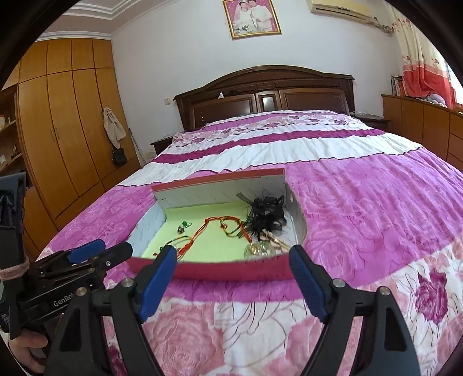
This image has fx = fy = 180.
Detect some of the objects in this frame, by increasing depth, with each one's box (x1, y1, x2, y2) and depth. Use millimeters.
1. black ribbon hair accessory: [237, 193, 287, 239]; 271 mm
2. beige cloth: [103, 107, 126, 149]; 1769 mm
3. black bag: [113, 146, 128, 166]; 1884 mm

